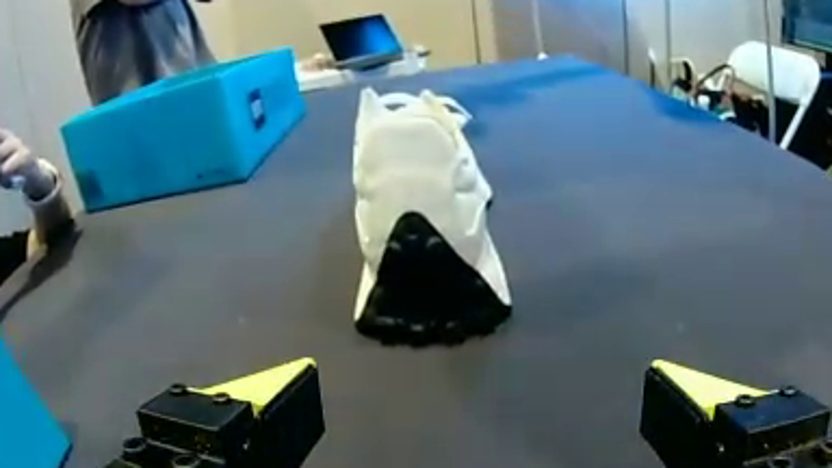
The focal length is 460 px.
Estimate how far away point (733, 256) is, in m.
0.28
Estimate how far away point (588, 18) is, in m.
2.26
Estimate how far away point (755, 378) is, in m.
0.19
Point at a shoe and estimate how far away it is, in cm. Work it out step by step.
Location: (434, 287)
Edges: (356, 217), (484, 215)
Apparent size = sqrt((484 - 356)^2 + (217 - 215)^2) = 128 px
Actual size: about 6.7 cm
Distance = focal length * actual size / apparent size = 460 * 6.7 / 128 = 24.1 cm
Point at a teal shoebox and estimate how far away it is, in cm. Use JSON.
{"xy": [193, 131], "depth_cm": 48.7}
